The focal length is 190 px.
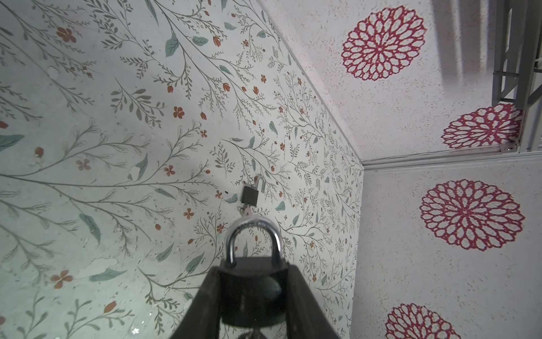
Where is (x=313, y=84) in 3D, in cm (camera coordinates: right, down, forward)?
(18.0, -24.3, 58.5)

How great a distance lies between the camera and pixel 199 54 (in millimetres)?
305

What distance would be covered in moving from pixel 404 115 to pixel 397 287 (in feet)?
1.67

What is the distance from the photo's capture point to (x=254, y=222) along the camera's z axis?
98 mm

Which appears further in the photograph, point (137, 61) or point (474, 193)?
point (474, 193)

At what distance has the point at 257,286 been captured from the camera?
0.08 meters

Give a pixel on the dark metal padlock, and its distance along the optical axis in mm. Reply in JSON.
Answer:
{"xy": [249, 293], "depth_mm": 82}

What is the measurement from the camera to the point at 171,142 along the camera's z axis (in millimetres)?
262

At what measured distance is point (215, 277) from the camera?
8.2 centimetres

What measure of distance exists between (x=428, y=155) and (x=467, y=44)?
381mm

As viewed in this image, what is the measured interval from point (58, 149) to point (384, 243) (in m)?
0.86

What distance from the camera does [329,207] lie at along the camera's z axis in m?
0.56

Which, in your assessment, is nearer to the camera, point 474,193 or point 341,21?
point 341,21

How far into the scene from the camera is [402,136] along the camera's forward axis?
0.66 metres

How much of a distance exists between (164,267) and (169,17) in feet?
1.07

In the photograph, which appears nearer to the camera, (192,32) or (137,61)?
(137,61)

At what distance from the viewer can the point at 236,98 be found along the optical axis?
0.35 m

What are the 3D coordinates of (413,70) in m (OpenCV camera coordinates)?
(0.408, -0.233, 0.484)
